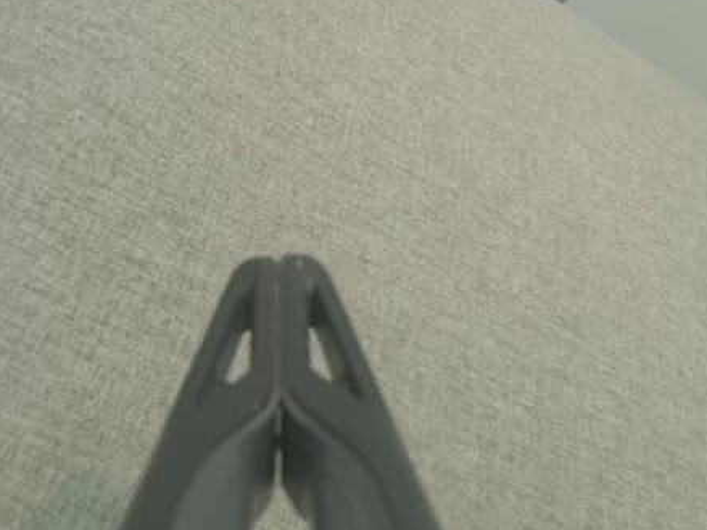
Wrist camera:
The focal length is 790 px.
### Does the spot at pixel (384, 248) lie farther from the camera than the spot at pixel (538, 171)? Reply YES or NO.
NO

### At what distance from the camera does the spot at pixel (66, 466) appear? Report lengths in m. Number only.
0.14

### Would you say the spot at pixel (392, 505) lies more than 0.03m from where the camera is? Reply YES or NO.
YES

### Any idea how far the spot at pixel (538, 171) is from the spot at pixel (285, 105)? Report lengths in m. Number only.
0.10

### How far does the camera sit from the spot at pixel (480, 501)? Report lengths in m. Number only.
0.18

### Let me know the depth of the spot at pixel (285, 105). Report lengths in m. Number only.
0.22

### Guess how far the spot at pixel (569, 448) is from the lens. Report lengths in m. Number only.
0.21

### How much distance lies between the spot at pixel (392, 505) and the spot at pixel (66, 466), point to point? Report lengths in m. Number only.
0.09

